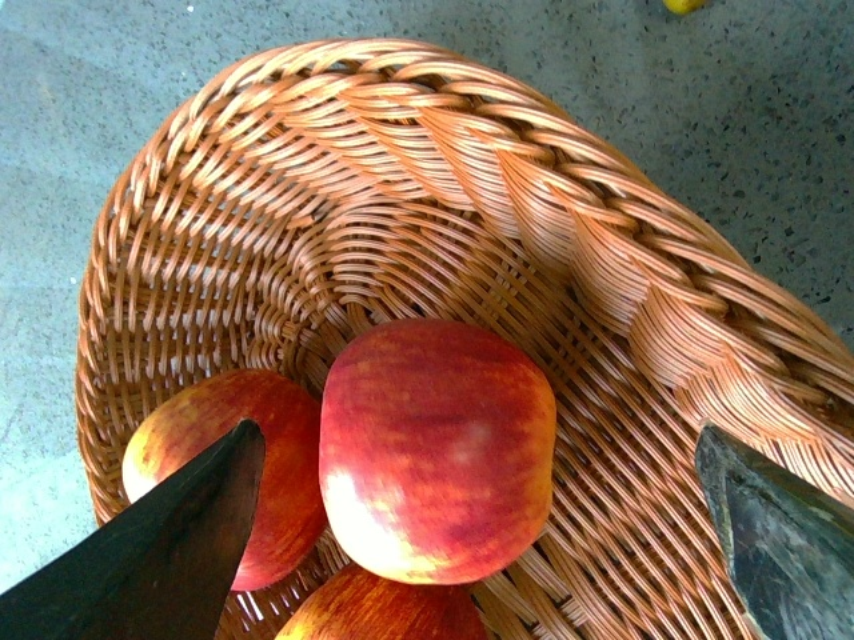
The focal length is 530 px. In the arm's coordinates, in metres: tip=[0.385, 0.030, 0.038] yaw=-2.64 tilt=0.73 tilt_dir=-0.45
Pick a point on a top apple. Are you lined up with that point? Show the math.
Top apple: at (439, 447)
Where the gripper would land if lowered straight down: (528, 420)
Error right in the picture ≈ -0.017 m
Error up in the picture ≈ -0.006 m
Picture right, in the arm's axes = (cos(yaw), sin(yaw)) = (cos(-2.64), sin(-2.64)) = (-0.877, -0.481)
Picture up, in the arm's axes = (-sin(yaw), cos(yaw)) = (0.481, -0.877)
Move = error right * picture right + error up * picture up = -0.017 * (-0.877, -0.481) + (-0.006) * (0.481, -0.877) = (0.012, 0.013) m
New position = tip + move = (0.385, 0.030) + (0.012, 0.013) = (0.397, 0.043) m
Length of the move = sqrt(0.012^2 + 0.013^2) = 0.018 m
Lined up (within 0.02 m)? 0.018 < 0.02, so yes
